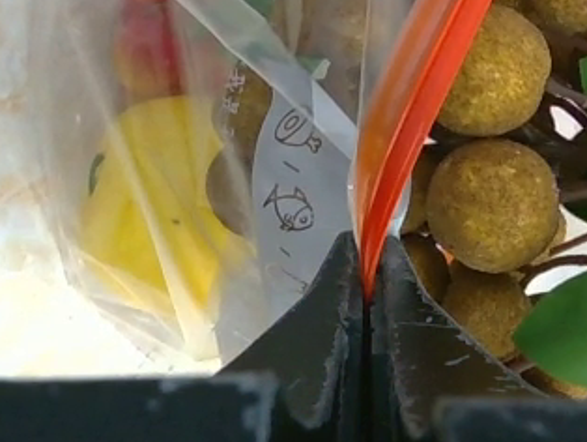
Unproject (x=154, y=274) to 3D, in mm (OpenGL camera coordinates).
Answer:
(-54, -20, -296)

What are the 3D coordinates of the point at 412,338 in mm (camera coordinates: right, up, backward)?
(15, -15, -94)

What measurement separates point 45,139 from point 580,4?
211 mm

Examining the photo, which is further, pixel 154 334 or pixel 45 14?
pixel 154 334

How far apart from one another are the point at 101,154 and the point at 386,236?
18.7 centimetres

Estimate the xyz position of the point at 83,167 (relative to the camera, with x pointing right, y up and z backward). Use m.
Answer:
(-0.081, 0.021, -0.292)

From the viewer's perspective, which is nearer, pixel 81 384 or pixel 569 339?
pixel 81 384

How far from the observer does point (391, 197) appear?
0.128 m

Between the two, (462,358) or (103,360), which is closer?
(462,358)

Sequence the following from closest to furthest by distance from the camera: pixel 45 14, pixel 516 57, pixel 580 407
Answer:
pixel 580 407, pixel 516 57, pixel 45 14

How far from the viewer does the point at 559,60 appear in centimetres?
15.6

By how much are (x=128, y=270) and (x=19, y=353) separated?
50mm

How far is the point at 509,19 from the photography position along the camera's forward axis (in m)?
0.141

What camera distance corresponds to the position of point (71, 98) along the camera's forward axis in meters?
0.289

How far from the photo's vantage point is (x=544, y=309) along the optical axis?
0.144 m

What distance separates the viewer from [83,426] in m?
0.035

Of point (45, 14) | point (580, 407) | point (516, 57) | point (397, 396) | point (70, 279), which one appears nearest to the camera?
point (580, 407)

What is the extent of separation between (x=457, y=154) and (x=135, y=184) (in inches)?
6.72

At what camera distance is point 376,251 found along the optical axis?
0.128 m

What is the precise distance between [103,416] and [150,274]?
26.6 cm

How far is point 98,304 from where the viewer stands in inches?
12.06

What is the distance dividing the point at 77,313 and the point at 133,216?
0.153 ft

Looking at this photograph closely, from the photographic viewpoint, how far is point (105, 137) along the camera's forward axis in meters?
0.292
